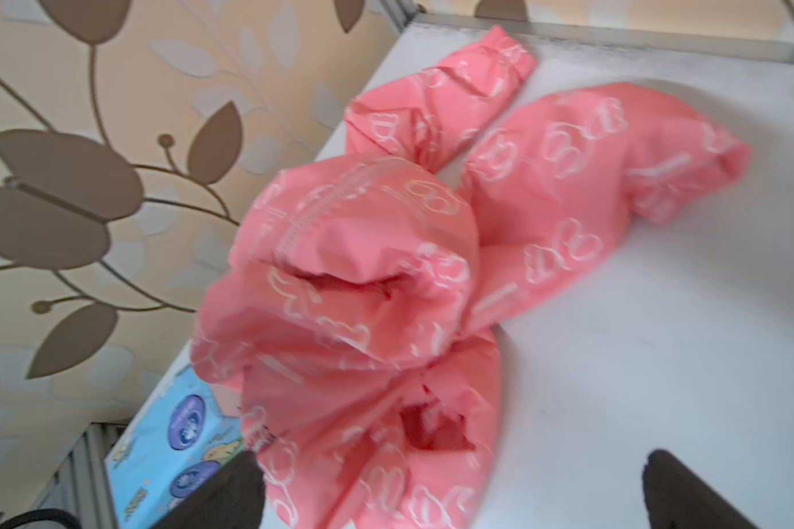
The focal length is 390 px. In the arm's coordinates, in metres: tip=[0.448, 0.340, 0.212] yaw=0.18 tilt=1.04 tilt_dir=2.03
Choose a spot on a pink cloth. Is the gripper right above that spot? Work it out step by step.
Pink cloth: pixel (366, 289)
Spot straight below the gripper: (574, 478)
Error right in the picture ≈ -0.110 m
Error up in the picture ≈ 0.110 m
Picture right, in the arm's axes = (cos(yaw), sin(yaw)) = (cos(0.18), sin(0.18)) = (0.984, 0.179)
Picture up, in the arm's axes = (-sin(yaw), cos(yaw)) = (-0.179, 0.984)
Move = error right * picture right + error up * picture up = -0.110 * (0.984, 0.179) + 0.110 * (-0.179, 0.984) = (-0.128, 0.089) m
Goal = tip + move = (0.448, 0.340) + (-0.128, 0.089) = (0.320, 0.429) m
Distance to move = sqrt((-0.128)^2 + 0.089^2) = 0.156 m
Lined up (within 0.02 m)? 0.156 >= 0.02, so no
